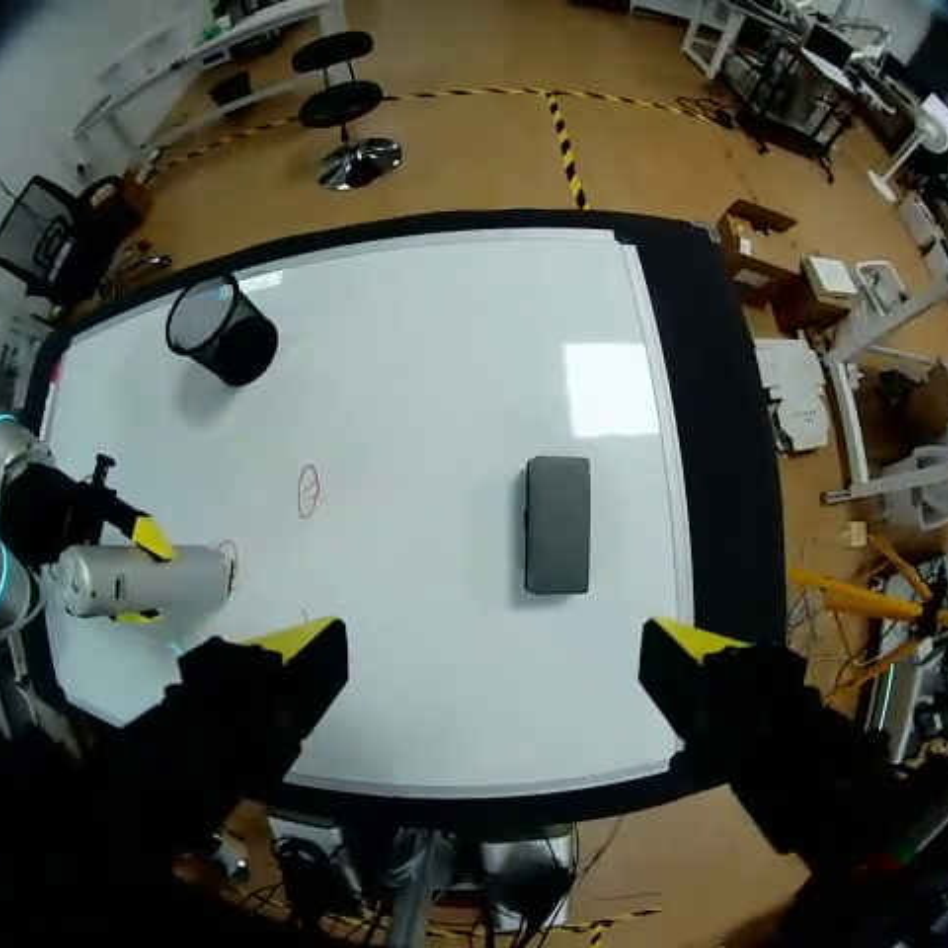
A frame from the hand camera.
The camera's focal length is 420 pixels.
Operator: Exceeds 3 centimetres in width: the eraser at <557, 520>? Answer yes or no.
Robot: yes
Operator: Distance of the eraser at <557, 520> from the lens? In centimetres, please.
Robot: The distance from the camera to the eraser at <557, 520> is 32.2 centimetres.
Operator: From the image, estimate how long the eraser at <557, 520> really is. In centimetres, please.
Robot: Lengthwise, the eraser at <557, 520> comes in at around 10.9 centimetres.
